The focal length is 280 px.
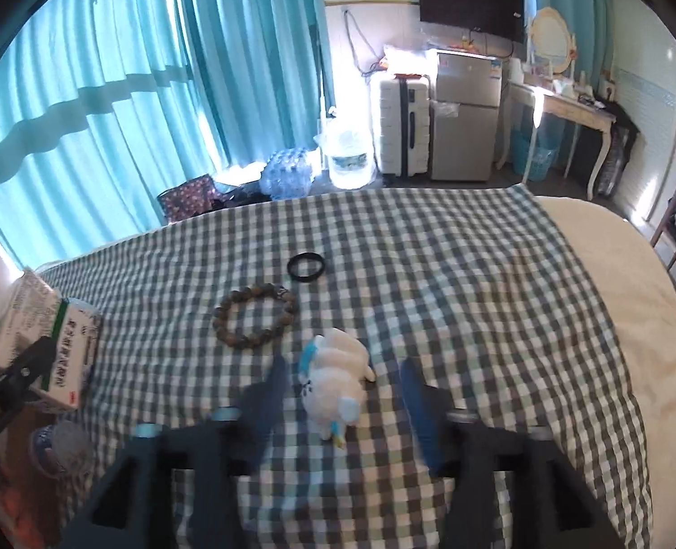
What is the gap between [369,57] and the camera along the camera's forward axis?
4.229 ft

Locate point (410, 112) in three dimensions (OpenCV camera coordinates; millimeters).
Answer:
(357, -824, 1196)

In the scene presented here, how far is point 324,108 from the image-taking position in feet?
5.125

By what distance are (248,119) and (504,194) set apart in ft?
6.017

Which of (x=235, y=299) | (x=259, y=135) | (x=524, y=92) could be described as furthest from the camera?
(x=259, y=135)

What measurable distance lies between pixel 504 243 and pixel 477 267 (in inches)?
2.26

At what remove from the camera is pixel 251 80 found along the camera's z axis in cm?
142.8

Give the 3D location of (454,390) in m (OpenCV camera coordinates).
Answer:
(0.085, 0.084, 0.178)

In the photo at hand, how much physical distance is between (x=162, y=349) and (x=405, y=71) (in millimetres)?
1512

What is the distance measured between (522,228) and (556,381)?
0.184m

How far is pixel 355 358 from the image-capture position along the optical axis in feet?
0.557

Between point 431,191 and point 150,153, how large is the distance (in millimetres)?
1489

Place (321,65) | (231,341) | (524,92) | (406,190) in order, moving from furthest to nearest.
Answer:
(321,65)
(524,92)
(406,190)
(231,341)

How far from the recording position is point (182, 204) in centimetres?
136.5

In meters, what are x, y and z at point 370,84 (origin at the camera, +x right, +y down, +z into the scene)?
(0.177, -1.083, 1.300)

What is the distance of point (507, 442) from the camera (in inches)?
2.22

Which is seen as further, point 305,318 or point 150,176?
point 150,176

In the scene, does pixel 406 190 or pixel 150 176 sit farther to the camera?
pixel 150 176

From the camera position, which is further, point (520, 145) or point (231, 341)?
point (520, 145)

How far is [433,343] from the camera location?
198 millimetres

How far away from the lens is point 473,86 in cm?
105.8

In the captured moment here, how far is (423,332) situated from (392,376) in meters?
0.042

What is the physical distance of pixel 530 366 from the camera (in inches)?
6.95
